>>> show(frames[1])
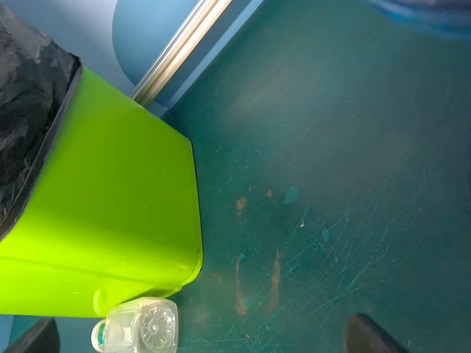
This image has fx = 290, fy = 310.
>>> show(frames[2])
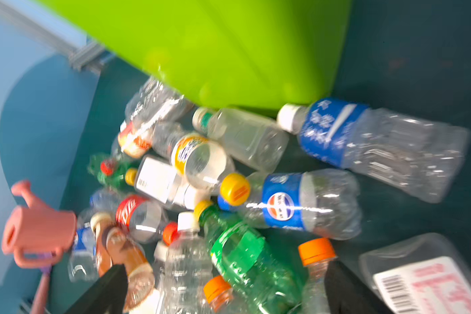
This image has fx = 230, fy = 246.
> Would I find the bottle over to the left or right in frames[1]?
Left.
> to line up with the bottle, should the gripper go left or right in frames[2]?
Right.
